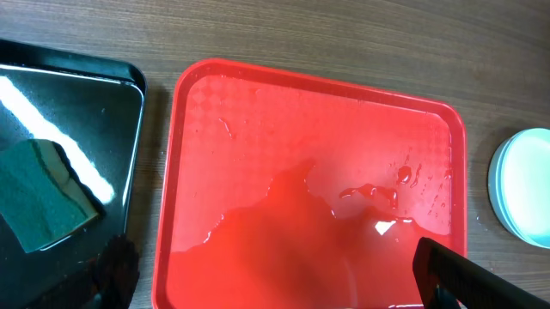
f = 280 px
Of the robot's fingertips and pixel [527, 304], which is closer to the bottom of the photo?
pixel [527, 304]

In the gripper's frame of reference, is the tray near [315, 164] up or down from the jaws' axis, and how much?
3.6 in down

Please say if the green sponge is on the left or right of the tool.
left

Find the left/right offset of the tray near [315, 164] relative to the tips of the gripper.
2.0 in to the right

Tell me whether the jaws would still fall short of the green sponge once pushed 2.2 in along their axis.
yes

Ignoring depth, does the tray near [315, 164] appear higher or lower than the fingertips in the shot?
higher

